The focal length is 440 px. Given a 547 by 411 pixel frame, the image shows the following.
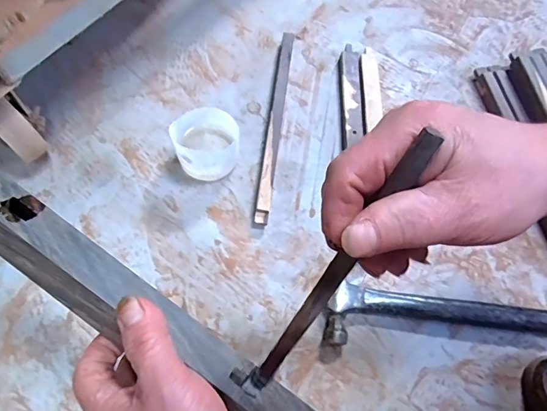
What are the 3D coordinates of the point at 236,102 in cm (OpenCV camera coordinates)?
(-6.3, -17.6, 74.5)

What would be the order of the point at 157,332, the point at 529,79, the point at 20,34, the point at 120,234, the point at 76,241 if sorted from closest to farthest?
1. the point at 157,332
2. the point at 76,241
3. the point at 20,34
4. the point at 120,234
5. the point at 529,79

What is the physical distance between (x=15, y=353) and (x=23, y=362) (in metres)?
0.018

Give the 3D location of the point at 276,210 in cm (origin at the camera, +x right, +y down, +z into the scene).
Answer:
(0.5, 0.8, 67.1)

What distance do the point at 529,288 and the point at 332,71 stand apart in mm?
468

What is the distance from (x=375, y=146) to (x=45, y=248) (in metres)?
0.205

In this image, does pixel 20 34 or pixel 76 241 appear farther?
pixel 20 34

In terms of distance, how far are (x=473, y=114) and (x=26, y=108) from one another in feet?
2.106

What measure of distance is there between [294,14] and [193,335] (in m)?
0.711

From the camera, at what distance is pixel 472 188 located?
186mm

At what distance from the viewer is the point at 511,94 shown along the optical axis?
73.8 cm

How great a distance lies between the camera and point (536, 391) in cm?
57.4

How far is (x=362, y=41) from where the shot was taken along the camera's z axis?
805 millimetres

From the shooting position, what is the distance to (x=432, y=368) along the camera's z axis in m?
0.595

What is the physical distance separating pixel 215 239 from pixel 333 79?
352 mm

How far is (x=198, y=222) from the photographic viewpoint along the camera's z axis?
25.96 inches

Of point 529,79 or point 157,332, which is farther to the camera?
point 529,79

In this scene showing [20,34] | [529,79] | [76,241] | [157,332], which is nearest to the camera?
[157,332]

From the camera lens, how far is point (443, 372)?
0.594m

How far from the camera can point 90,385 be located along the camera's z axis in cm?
25.2

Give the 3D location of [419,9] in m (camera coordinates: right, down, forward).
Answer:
(0.283, -0.379, 0.844)

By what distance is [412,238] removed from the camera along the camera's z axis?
18.6 centimetres

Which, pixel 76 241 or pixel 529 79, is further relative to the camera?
pixel 529 79
